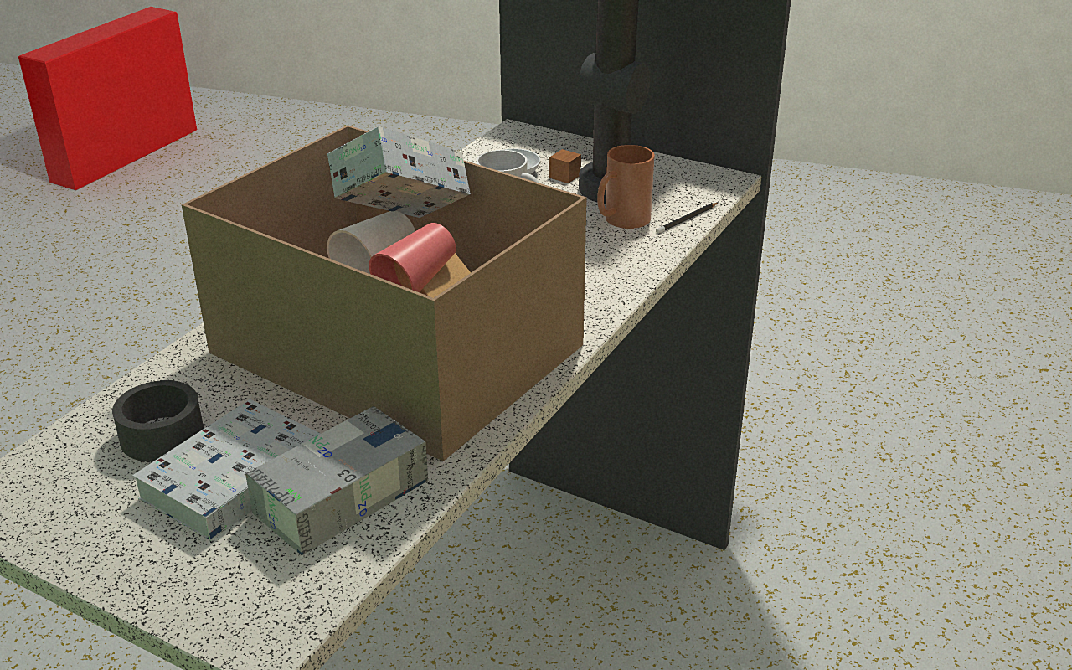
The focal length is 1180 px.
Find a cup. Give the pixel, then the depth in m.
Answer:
(415,256), 1.389 m

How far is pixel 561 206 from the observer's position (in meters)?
1.492

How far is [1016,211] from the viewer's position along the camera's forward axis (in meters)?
3.796

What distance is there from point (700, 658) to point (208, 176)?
101.10 inches

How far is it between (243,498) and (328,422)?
18.2 centimetres

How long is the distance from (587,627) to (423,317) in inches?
47.57

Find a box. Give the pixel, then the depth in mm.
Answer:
(398,172), 1422 mm

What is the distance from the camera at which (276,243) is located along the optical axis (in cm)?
137.7

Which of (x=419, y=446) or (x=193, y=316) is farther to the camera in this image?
(x=193, y=316)

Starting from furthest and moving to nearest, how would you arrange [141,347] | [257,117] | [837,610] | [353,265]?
1. [257,117]
2. [141,347]
3. [837,610]
4. [353,265]

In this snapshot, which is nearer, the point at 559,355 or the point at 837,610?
the point at 559,355

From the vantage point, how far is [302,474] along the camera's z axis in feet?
4.174

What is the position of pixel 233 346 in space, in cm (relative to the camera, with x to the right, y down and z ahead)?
(-39.3, 1.5, 153.2)

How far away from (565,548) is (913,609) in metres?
0.710

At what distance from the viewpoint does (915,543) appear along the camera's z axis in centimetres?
250.8

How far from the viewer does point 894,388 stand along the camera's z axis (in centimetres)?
298.3

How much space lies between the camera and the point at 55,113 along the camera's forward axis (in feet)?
12.450

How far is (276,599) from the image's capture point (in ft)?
3.930

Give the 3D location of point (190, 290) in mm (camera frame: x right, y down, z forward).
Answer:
(-994, -129, 3400)
